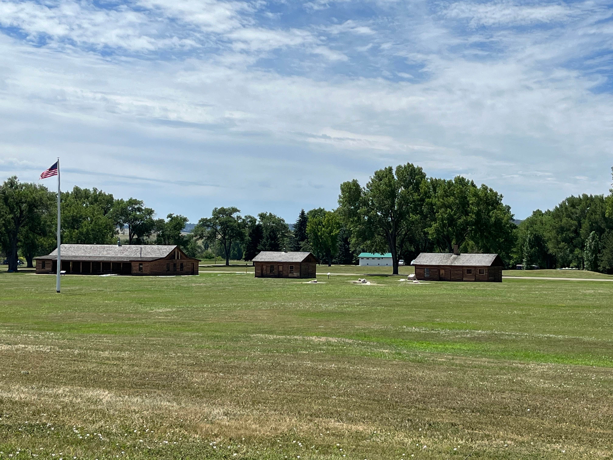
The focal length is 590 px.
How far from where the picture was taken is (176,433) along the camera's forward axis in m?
9.91

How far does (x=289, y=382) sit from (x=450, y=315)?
23.7 meters

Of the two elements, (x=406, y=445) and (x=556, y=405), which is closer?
(x=406, y=445)

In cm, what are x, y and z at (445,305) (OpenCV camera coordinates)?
(1035, 561, 4378)

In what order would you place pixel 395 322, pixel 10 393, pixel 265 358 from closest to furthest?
1. pixel 10 393
2. pixel 265 358
3. pixel 395 322

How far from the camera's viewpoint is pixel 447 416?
1163 centimetres

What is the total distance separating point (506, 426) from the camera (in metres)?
11.0

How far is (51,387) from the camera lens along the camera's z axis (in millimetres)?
13117

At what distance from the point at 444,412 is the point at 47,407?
779cm

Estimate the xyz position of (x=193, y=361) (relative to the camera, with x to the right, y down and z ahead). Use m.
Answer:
(-3.33, 3.86, 17.30)

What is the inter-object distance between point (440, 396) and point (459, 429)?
255cm

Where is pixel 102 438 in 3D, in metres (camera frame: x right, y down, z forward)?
(-3.32, 3.39, 9.56)

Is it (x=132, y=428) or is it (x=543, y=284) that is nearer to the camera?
(x=132, y=428)

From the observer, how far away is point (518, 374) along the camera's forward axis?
16719 millimetres

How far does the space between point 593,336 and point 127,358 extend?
20881 millimetres

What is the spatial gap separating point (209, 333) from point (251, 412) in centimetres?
1456

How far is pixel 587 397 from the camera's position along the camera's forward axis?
45.0ft

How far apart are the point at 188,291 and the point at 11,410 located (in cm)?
4717

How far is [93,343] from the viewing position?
20.8 meters

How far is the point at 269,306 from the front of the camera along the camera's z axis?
41531 millimetres

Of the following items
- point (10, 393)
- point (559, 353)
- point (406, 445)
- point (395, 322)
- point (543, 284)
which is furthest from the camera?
point (543, 284)

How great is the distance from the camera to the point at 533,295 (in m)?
53.5

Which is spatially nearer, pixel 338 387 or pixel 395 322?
pixel 338 387
